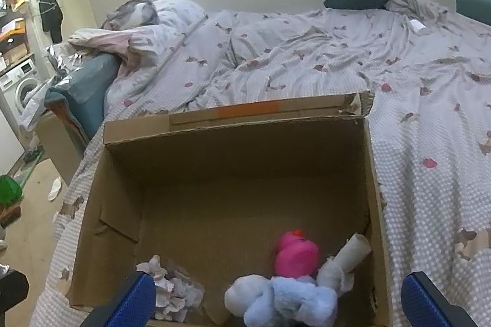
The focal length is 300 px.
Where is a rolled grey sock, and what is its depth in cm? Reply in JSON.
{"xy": [343, 259], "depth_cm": 24.4}
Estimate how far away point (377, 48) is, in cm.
88.5
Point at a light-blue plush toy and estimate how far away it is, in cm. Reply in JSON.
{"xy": [283, 302], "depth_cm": 21.5}
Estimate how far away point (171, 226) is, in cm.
34.7
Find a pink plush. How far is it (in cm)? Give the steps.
Position in the image: (296, 254)
Edge pixels: (275, 252), (320, 256)
Span in pixels = sqrt((320 - 275)^2 + (256 - 252)^2) = 45 px
Real span: about 4.4 cm
Distance = focal length * real span / span in pixels = 300 * 4.4 / 45 = 29.3 cm
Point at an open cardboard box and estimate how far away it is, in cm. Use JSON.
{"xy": [235, 165], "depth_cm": 33.0}
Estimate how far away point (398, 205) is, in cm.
34.7
